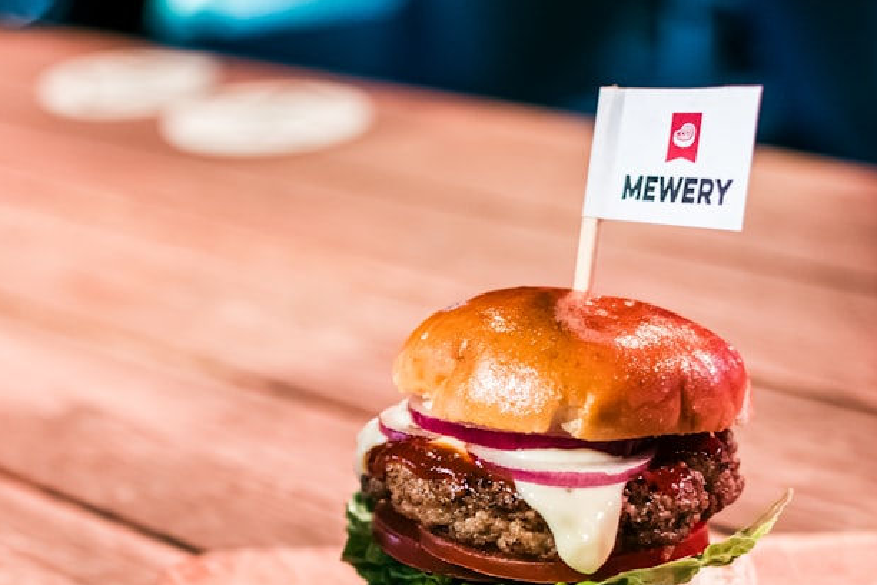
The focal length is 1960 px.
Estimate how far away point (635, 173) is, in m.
0.408
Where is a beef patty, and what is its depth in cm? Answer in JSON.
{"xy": [524, 528], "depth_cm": 41.0}
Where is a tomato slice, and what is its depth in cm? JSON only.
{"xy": [505, 565], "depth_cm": 41.3}
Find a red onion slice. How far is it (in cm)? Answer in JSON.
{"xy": [525, 452], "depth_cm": 40.8}
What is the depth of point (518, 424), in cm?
40.1
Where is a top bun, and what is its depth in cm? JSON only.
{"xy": [572, 368], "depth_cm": 39.9}
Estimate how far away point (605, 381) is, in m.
0.396
